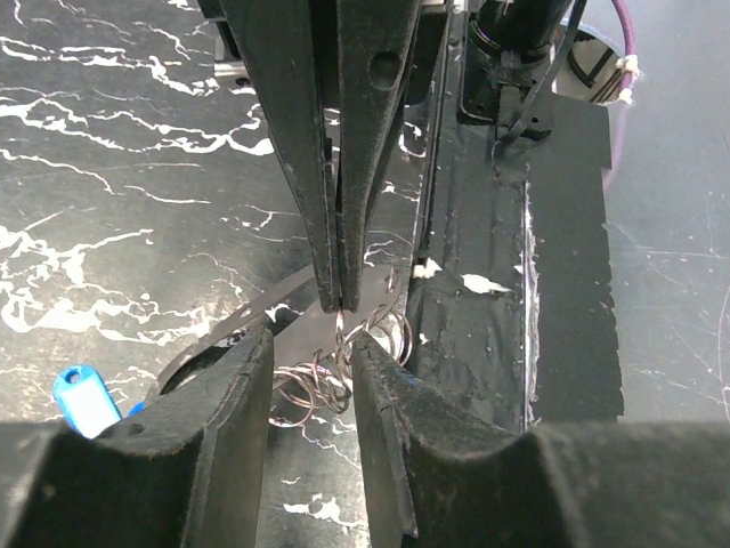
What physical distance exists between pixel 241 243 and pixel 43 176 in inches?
5.19

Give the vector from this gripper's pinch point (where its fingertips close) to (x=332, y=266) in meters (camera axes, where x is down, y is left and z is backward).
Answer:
(-0.021, -0.006, -0.009)

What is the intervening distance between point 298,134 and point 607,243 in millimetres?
271

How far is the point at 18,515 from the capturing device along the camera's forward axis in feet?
0.09

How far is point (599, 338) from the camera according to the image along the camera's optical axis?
30.3cm

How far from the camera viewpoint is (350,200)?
14.5cm

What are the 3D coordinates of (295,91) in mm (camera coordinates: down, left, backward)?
(-47, 18, -126)

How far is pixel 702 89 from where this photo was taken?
0.43 metres

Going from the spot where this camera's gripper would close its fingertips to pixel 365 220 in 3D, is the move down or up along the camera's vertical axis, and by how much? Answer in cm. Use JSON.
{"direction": "up", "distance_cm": 3.5}

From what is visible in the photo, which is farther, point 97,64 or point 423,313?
point 97,64

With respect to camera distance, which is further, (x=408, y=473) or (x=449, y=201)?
(x=449, y=201)

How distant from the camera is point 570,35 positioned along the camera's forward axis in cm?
35.2

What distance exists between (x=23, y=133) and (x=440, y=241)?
27.9cm

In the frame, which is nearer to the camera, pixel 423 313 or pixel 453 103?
pixel 423 313

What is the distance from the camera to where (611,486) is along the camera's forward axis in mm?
32

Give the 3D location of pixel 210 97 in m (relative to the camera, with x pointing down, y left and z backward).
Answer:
(-0.124, 0.109, -0.340)

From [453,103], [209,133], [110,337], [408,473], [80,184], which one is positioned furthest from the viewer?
[453,103]

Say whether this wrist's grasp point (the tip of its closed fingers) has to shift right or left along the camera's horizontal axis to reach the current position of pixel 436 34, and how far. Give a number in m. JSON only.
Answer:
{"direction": "right", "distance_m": 0.038}

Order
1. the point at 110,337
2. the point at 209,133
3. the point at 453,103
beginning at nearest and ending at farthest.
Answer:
the point at 110,337, the point at 209,133, the point at 453,103

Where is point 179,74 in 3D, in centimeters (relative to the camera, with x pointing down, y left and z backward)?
(-14.4, 13.4, -34.4)

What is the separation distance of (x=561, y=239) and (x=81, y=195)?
12.00 inches

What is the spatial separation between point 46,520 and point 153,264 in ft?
0.87

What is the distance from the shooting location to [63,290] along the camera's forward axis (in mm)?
257

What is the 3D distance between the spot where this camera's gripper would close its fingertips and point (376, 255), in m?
0.16

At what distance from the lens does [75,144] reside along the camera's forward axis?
30.2 cm

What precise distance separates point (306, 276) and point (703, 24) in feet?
1.50

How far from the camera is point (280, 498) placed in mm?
232
